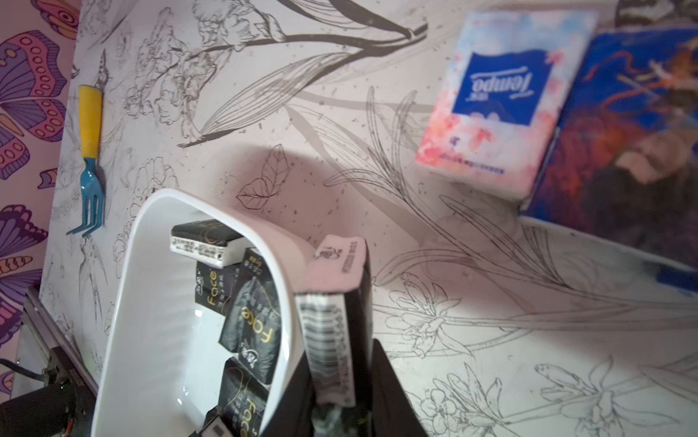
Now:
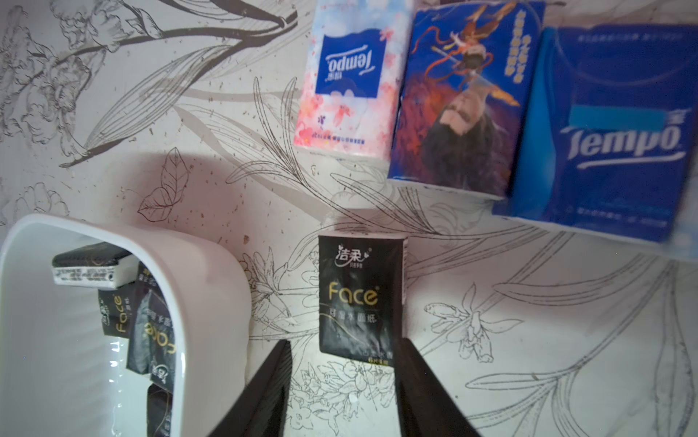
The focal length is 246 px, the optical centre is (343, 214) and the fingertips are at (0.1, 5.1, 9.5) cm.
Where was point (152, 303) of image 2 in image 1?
[253, 290]
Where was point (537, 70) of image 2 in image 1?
out of view
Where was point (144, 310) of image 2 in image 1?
[245, 295]
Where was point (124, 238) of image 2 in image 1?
[244, 226]
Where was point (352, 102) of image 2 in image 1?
[496, 127]
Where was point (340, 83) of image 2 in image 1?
[484, 104]
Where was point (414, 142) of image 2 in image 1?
[572, 182]
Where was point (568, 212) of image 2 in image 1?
out of view
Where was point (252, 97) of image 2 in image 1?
[364, 106]
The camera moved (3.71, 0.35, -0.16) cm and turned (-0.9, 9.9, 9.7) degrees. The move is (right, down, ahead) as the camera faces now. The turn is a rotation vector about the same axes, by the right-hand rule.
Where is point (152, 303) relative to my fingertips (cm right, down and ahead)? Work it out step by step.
In image 1: (253, 290)
Lens distortion: small
Corrected for the turn = (253, 290) rotated by (0.9, -9.9, -9.7) degrees = (217, 310)
Shift in x = 217 - 152 = 65 px
Pixels from centre = 217 - 343 = -126 px
Depth = (focal length * move right - pixels from centre * move ahead) / shift = (246 * 3.71 - (-126) * (-0.16)) / 65 = (912.66 - 20.16) / 65 = 892.5 / 65 = 13.7 cm
Right of the camera ≈ -10.7 cm
Down from the camera ≈ 4.6 cm
From the fingertips = (right, down, depth) - fingertips = (-10.7, 4.6, 13.7) - (0.1, 5.1, 9.5) = (-10.8, -0.5, 4.2) cm
Between the fingers? no
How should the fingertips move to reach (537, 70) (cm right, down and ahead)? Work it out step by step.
In image 1: out of view, so can't triangulate
Depth by eye ≈ 9.8 cm
Right of the camera ≈ 7.8 cm
Down from the camera ≈ -5.3 cm
From the fingertips = (right, down, depth) - fingertips = (7.8, -5.3, 9.8) - (0.1, 5.1, 9.5) = (7.7, -10.4, 0.3) cm
Between the fingers? no
